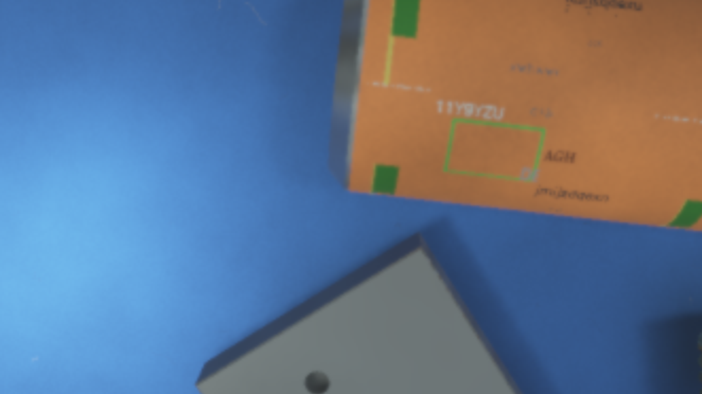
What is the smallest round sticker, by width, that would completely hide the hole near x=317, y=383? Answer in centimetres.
0.6

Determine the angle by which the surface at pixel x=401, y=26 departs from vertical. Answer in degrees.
66

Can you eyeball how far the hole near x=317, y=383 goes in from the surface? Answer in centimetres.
0.5

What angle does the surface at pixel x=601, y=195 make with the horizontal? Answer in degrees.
46

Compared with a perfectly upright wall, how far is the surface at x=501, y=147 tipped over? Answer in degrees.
67

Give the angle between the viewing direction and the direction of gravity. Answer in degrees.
11

